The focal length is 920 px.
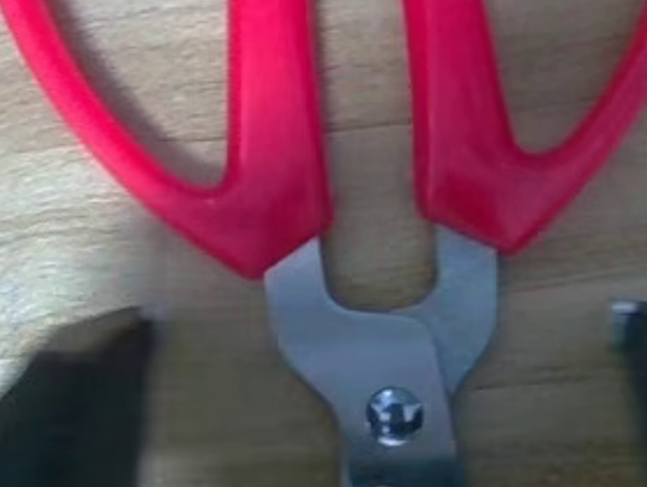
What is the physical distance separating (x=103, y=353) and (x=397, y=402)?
0.035 meters

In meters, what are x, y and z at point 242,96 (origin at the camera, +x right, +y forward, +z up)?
(-0.010, 0.110, 0.018)

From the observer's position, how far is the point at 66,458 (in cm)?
7.5

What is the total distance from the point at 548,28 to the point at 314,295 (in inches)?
1.73

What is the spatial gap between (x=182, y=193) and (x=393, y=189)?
0.026 metres

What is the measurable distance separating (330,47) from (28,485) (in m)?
0.066

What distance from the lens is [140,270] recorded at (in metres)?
0.113

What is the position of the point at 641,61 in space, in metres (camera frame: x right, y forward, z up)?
(0.037, 0.108, 0.021)

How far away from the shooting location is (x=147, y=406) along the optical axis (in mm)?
108

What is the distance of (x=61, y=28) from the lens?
116 mm

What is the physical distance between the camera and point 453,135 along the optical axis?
108 millimetres

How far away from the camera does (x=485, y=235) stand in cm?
10.8

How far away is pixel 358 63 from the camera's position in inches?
4.50

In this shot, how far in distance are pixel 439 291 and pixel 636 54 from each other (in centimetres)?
3.7

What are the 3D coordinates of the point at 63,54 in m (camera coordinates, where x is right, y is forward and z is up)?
(-0.032, 0.112, 0.023)

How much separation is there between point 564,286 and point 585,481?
23 millimetres

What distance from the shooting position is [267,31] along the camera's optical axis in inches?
4.34

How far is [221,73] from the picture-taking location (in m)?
0.115
